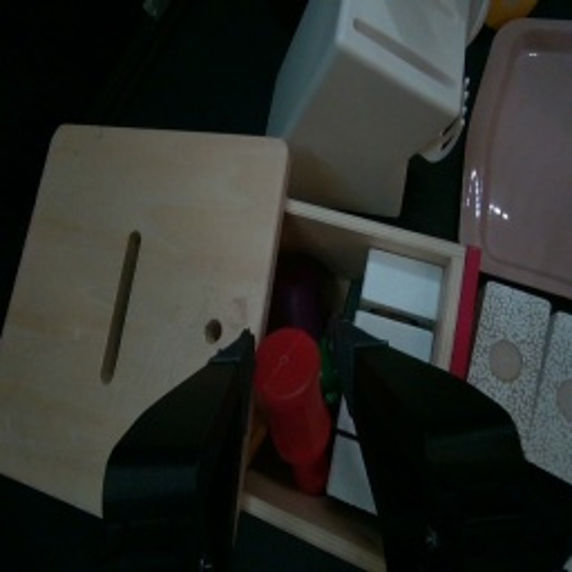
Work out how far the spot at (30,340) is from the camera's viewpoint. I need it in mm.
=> Looks like 182 mm.
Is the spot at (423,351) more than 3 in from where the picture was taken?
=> yes
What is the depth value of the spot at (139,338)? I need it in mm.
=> Approximately 171 mm.
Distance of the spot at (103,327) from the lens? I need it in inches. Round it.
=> The camera is 7 in from the spot at (103,327).
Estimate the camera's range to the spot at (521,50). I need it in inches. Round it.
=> It's roughly 10 in from the lens.
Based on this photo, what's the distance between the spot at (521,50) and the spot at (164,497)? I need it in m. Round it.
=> Around 0.31 m.
